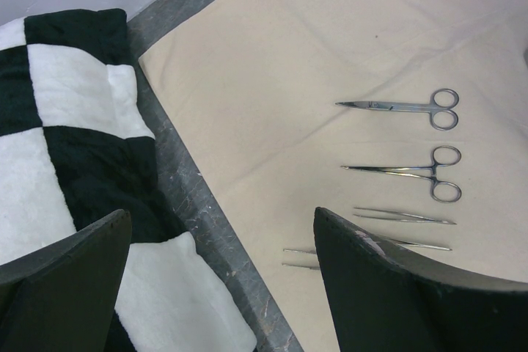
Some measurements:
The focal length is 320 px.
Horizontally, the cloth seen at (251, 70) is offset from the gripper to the right.
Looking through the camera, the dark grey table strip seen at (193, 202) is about 437 mm away.
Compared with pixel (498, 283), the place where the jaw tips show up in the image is higher.
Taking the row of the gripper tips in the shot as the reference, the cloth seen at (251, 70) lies above it.
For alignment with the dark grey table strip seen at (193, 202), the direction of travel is left.
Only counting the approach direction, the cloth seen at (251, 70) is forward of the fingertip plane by 337 mm.
